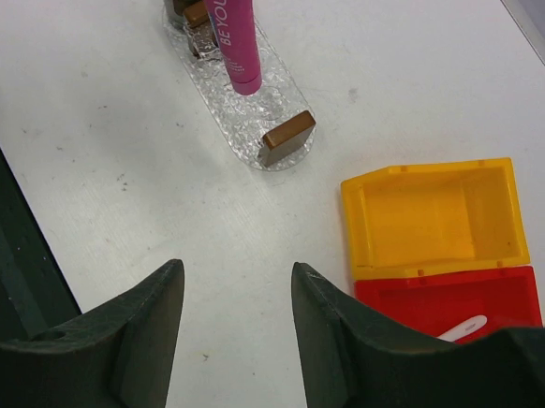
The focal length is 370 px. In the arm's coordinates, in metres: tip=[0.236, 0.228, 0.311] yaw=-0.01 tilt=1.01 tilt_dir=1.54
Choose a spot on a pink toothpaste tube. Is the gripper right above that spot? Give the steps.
Pink toothpaste tube: pixel (231, 16)
Going straight down, the gripper lands at: (231, 274)
Error right in the picture: about -0.003 m
Error up in the picture: about 0.174 m
Picture right, in the arm's axes = (cos(yaw), sin(yaw)) = (cos(-0.01), sin(-0.01)) = (1.000, -0.010)
Picture up, in the arm's axes = (-sin(yaw), cos(yaw)) = (0.010, 1.000)
Move = error right * picture right + error up * picture up = -0.003 * (1.000, -0.010) + 0.174 * (0.010, 1.000) = (-0.001, 0.174) m
New position = tip + move = (0.236, 0.228) + (-0.001, 0.174) = (0.235, 0.402) m
Length of the move = sqrt((-0.001)^2 + 0.174^2) = 0.174 m
Lined up (within 0.02 m)? 0.174 >= 0.02, so no
